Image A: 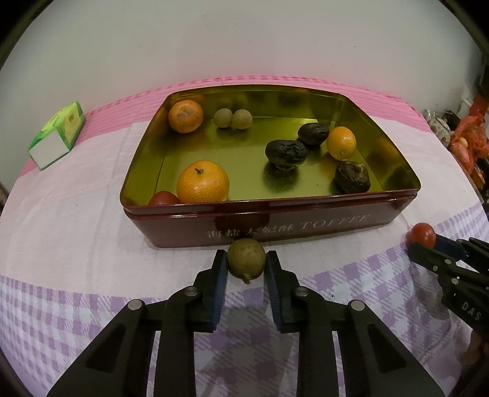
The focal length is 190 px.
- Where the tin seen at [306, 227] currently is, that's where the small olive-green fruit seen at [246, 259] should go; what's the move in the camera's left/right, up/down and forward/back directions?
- 41 millimeters right, 16 millimeters up, 15 millimeters forward
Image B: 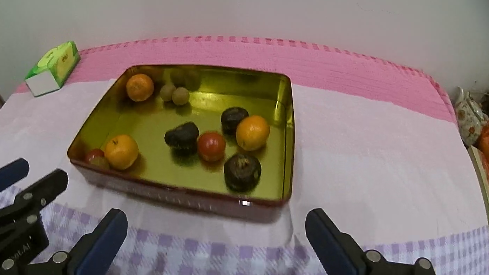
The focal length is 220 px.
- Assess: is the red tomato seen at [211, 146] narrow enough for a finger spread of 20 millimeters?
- no
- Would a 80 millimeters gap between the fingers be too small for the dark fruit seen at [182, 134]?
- no
